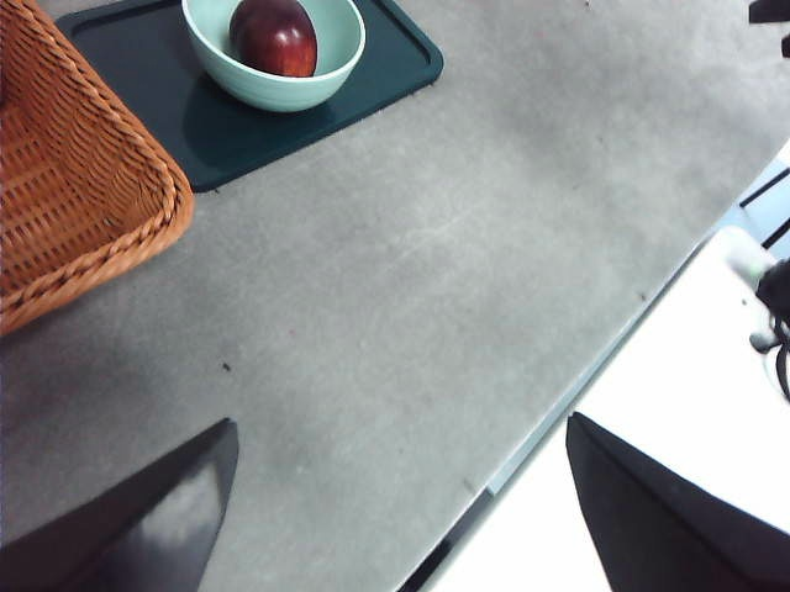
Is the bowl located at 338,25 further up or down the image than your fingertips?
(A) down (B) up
(B) up
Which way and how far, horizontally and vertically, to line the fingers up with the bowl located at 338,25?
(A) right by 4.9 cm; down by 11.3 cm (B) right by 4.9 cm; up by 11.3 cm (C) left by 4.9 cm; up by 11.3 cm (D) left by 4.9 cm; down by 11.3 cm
(C) left by 4.9 cm; up by 11.3 cm
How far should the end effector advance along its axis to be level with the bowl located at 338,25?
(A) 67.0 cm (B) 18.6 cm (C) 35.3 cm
(C) 35.3 cm
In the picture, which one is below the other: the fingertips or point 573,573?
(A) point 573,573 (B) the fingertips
(A) point 573,573
